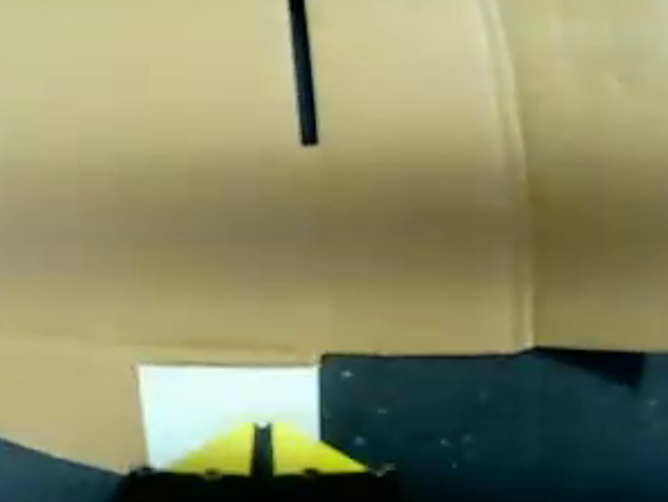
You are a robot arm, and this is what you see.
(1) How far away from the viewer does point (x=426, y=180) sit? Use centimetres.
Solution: 9.7
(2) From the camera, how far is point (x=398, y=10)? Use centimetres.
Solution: 9.9
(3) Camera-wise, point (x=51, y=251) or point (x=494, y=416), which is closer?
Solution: point (x=494, y=416)
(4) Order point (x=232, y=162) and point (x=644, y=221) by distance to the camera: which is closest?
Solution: point (x=644, y=221)
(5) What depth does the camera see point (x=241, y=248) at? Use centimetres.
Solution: 10.5
